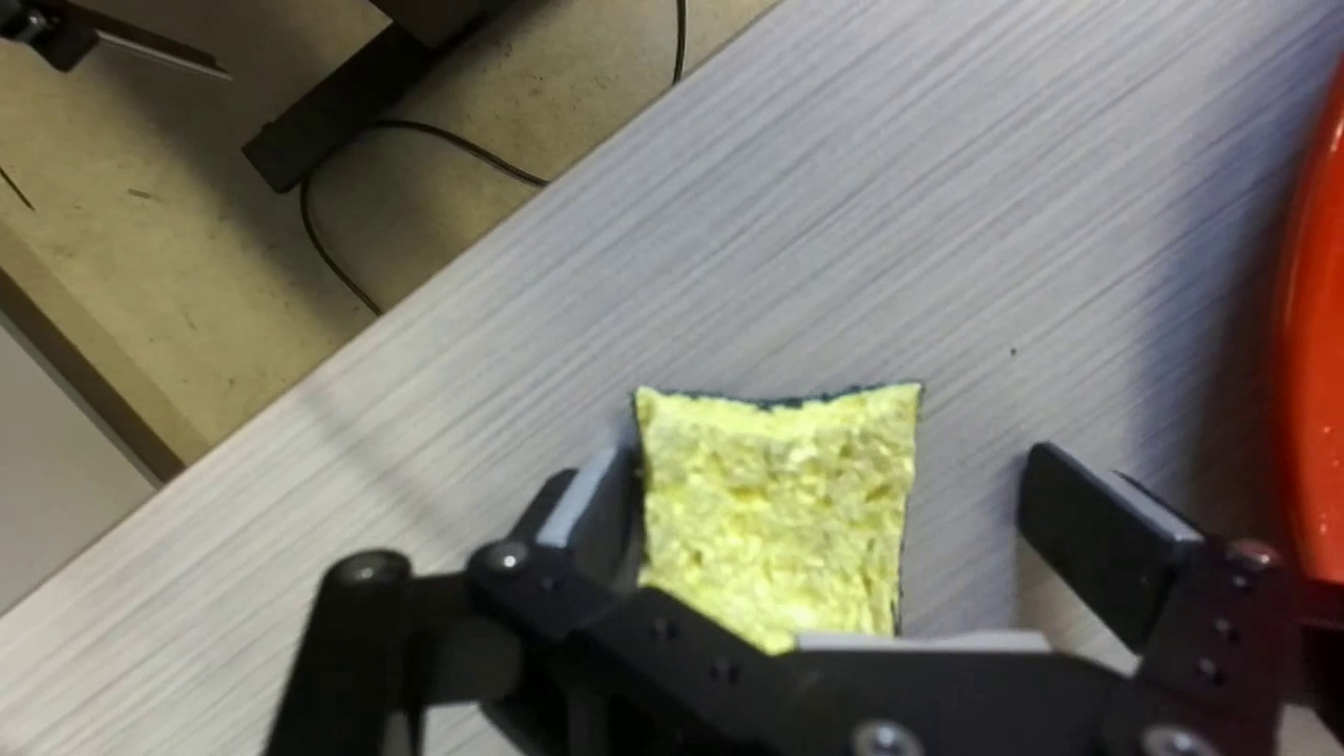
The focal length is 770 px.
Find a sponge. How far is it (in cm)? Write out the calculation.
Pixel: (777, 504)
Endpoints: (644, 521), (905, 517)
Size in the image = √((905 − 644)² + (521 − 517)²) = 261 px
Actual size ≈ 5.0 cm
Depth = focal length × actual size ÷ size in the image = 770 × 5.0 ÷ 261 = 14.8 cm
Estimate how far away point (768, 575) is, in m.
0.145
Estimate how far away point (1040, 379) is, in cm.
15.1
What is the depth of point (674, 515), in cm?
14.4
